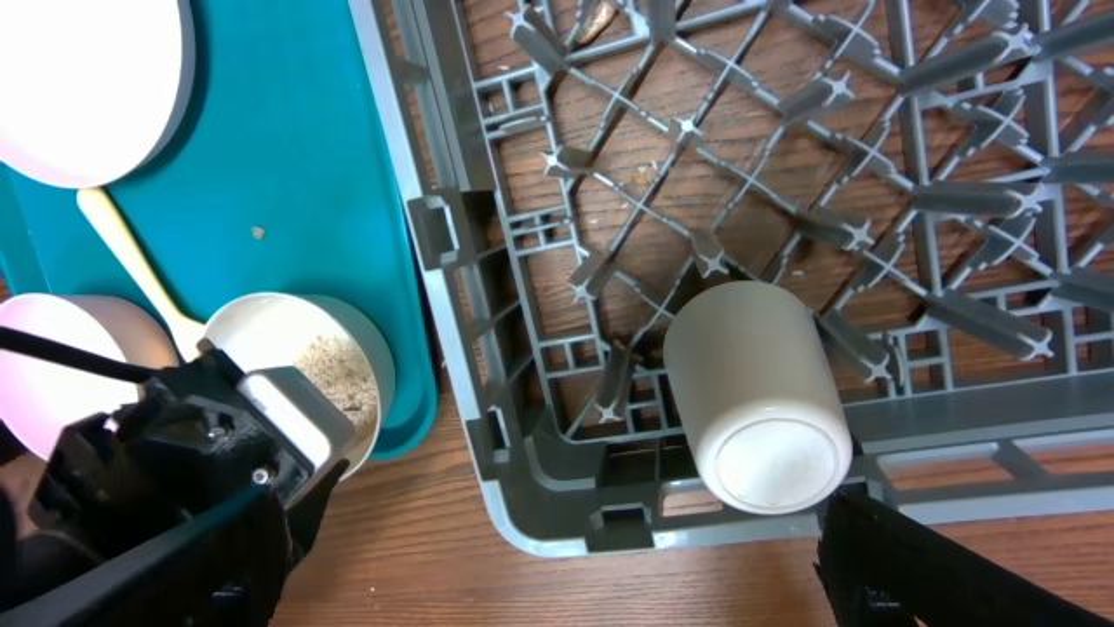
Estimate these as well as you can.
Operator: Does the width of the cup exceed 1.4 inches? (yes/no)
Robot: yes
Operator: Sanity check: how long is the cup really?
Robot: The true length of the cup, not its pixel size, is 4.0 inches.
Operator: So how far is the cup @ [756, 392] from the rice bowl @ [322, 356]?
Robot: Taking depth into account, the cup and the rice bowl are 10.2 inches apart.
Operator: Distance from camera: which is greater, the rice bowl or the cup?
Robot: When the rice bowl and the cup are compared by camera distance, the farther is the rice bowl.
